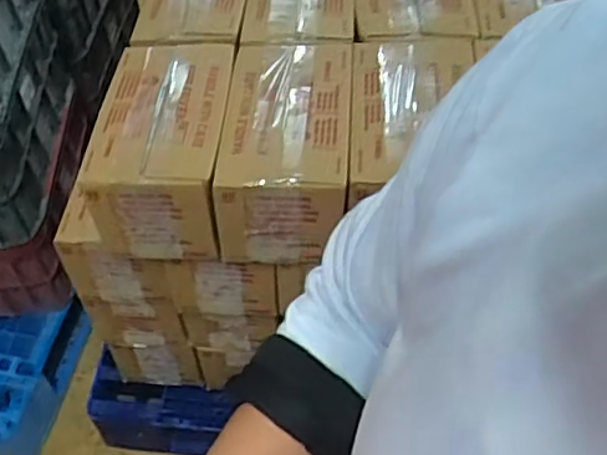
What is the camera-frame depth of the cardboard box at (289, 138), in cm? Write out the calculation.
Edge pixels: (285, 44), (277, 263)
Physical span across the line of sight ≈ 30.8 cm
Span in pixels = sqrt((285 - 277)^2 + (263 - 44)^2) = 219 px
Focal length ≈ 730 px
Distance from the camera = focal length * physical span / span in pixels = 730 * 30.8 / 219 = 102.7 cm
